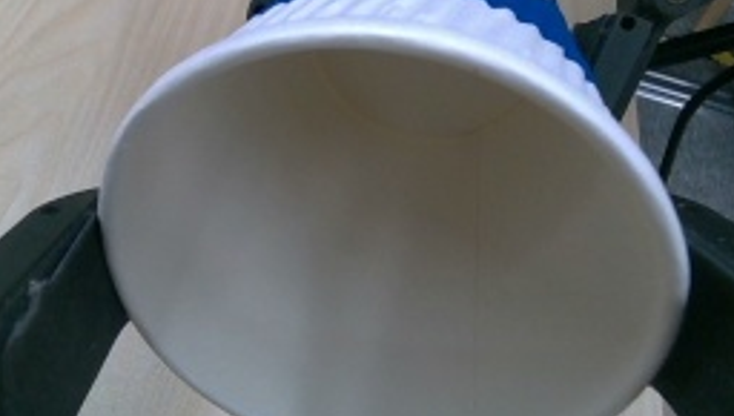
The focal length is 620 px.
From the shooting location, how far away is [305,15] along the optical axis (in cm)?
6.5

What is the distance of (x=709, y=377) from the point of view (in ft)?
0.261

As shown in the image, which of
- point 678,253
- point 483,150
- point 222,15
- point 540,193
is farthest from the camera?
point 222,15

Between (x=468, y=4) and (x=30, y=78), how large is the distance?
0.209 meters

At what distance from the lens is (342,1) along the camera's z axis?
2.67 inches

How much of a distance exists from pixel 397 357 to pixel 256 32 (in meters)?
0.059

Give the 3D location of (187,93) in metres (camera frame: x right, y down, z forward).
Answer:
(-0.022, -0.014, 0.075)

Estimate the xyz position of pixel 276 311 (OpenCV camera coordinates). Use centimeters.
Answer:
(-1.5, 1.7, 10.1)

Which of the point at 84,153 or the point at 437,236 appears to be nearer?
the point at 437,236

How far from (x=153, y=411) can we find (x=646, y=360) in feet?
0.468

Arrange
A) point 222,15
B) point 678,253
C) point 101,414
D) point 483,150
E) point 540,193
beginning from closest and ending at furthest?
point 678,253, point 540,193, point 483,150, point 101,414, point 222,15

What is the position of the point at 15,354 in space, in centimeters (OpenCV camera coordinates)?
(-3.9, 1.6, 6.5)

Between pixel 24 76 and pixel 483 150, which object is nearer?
pixel 483 150

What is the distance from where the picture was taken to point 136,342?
0.610 ft

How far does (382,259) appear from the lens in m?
0.117

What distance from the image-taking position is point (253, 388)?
0.094 meters

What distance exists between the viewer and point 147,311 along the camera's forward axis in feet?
0.292

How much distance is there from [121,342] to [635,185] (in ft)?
0.528

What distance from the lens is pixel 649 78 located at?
4.674ft

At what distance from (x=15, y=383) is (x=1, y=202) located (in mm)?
156

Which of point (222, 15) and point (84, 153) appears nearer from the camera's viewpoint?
point (84, 153)

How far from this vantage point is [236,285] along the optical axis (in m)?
0.099

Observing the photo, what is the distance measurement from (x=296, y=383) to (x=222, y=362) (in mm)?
12
